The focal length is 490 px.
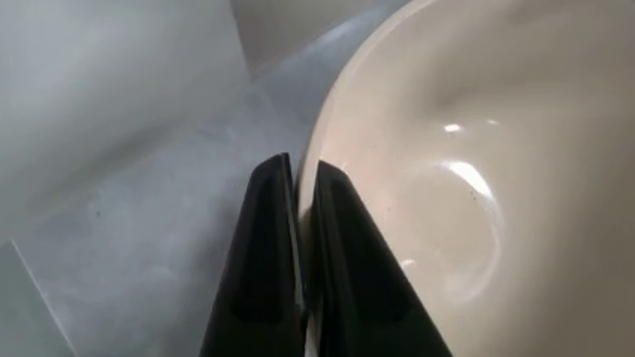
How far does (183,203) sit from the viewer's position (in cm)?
69.6

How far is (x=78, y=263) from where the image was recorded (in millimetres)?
667

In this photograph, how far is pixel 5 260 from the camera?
0.626 metres

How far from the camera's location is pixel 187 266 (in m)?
0.692

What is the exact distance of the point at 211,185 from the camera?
2.309 feet

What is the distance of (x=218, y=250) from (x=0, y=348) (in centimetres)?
30.4

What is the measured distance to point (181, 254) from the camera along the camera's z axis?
0.692 metres

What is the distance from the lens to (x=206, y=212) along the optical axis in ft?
2.298

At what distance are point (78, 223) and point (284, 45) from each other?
40.8 cm

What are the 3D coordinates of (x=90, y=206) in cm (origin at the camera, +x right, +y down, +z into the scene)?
(-32.6, 4.1, 67.0)

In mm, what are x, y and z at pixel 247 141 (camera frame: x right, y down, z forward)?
(-104, -54, 716)

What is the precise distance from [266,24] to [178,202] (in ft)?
1.051

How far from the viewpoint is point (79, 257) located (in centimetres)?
66.8

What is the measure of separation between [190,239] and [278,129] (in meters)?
0.207

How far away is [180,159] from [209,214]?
0.301ft

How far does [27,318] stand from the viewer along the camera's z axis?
619mm

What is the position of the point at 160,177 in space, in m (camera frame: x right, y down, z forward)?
(-0.229, -0.002, 0.694)

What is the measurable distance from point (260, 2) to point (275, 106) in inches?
10.06
